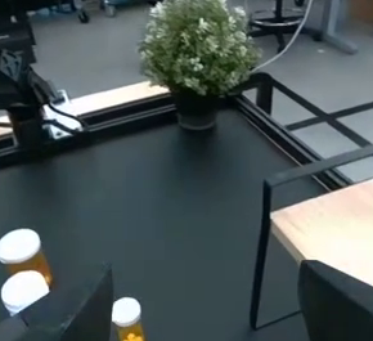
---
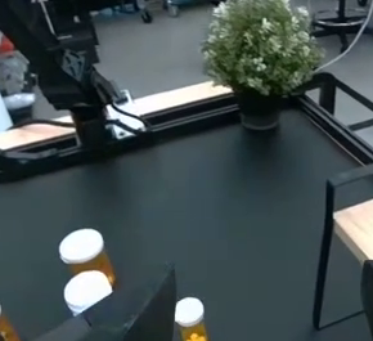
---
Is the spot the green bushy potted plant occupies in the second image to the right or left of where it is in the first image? right
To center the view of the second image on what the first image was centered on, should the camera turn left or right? right
